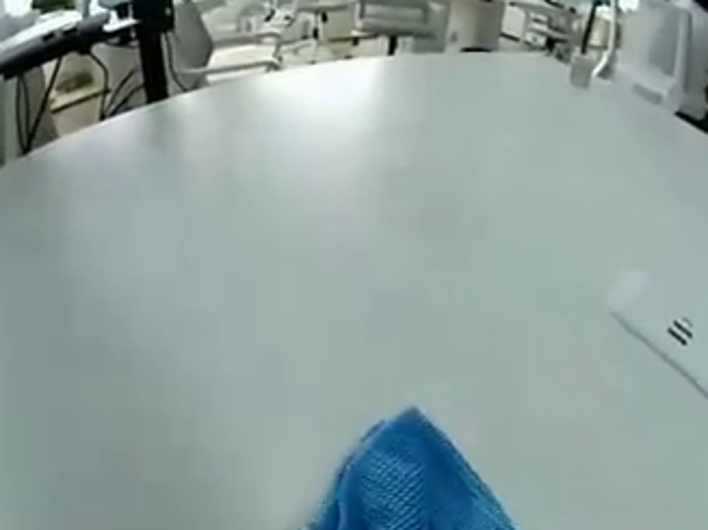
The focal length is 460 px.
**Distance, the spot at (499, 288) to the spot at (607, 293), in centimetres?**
Around 7.0 cm.

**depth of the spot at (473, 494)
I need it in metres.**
Around 0.115 m.

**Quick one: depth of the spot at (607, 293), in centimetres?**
Around 23.5 cm.

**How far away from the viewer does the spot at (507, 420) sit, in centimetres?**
Around 16.9 cm.

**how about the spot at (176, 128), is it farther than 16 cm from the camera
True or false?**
True.

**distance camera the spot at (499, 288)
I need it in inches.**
Around 9.1 in.

